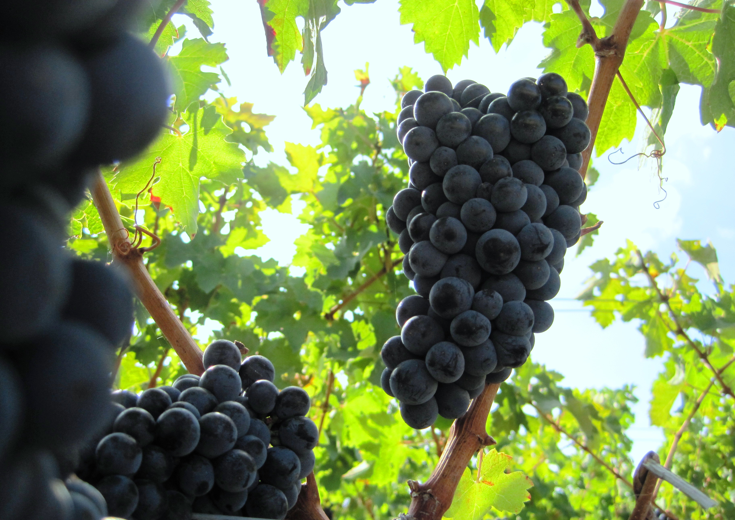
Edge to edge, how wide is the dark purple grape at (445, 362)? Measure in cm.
My estimate is 1.6cm.
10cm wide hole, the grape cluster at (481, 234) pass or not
yes
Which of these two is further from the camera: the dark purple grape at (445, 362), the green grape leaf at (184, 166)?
Probably the green grape leaf.
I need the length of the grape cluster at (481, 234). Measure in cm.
Around 14.8cm, longest side.
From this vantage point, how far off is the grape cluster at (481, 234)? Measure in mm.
Roughly 339mm.
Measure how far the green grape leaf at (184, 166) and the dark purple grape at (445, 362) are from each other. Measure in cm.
I'd say 20.1cm.
